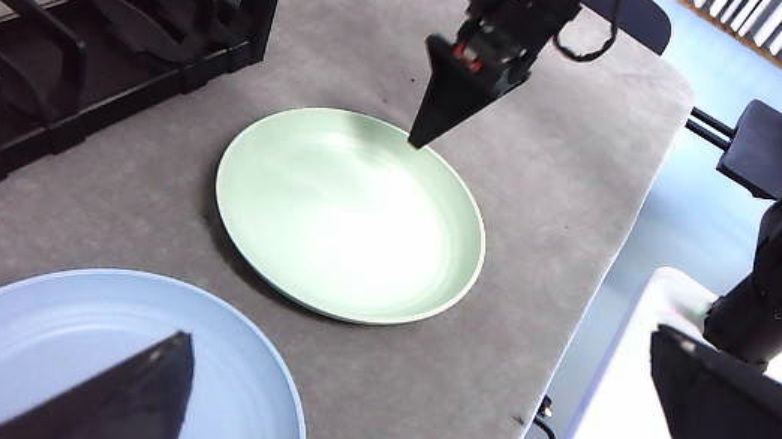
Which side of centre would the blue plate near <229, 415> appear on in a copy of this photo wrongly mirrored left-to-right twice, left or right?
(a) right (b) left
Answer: (b)
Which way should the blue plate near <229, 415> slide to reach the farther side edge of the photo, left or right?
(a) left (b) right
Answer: (b)
